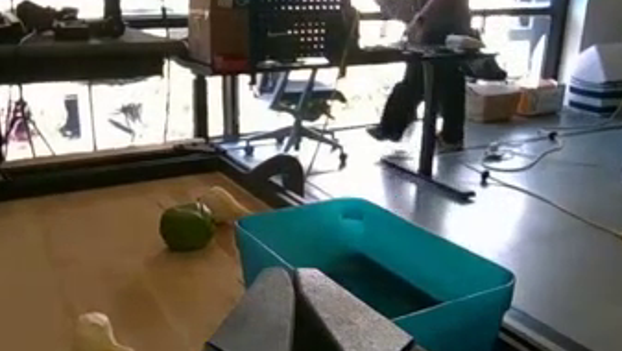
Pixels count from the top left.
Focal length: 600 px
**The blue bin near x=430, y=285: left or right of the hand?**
right

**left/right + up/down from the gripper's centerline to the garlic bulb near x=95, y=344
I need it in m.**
0.109 left / 0.177 down

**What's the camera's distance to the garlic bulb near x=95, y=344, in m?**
0.395

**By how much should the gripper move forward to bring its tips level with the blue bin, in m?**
0.302

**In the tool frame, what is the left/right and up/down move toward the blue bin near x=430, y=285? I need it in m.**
0.130 right / 0.169 down

